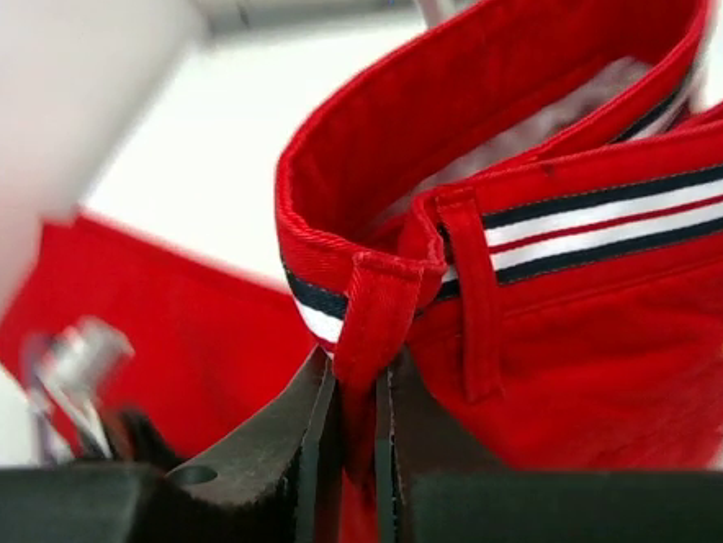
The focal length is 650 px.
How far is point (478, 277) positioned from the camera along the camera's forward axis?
5.51 inches

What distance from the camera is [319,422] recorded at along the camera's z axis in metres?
0.094

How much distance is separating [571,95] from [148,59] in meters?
0.852

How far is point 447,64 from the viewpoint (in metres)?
0.168

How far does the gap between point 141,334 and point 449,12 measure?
0.421m

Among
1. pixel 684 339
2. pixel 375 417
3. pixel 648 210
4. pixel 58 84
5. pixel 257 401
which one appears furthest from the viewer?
pixel 58 84

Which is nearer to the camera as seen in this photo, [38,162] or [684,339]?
[684,339]

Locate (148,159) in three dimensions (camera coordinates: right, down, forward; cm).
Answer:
(-26.7, -14.0, 82.0)

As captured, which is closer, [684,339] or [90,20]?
[684,339]

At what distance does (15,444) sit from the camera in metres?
0.656

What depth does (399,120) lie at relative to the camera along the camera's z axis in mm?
169

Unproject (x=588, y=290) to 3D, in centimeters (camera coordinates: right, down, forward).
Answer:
(5.4, 0.5, 15.2)

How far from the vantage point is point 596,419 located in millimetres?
174

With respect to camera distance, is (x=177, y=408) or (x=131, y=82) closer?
(x=177, y=408)

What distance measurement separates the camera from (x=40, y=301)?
768 millimetres

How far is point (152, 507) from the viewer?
1.32 inches

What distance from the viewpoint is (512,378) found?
0.158m

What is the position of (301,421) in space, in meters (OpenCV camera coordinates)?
(-0.009, 0.022, 0.095)

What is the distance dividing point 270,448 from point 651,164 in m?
0.106

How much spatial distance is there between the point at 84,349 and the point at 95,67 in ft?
1.957

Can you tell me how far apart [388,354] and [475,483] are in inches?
3.25

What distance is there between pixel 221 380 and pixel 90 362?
168 millimetres

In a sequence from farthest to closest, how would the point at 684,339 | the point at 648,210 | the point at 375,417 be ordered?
the point at 684,339 > the point at 648,210 > the point at 375,417
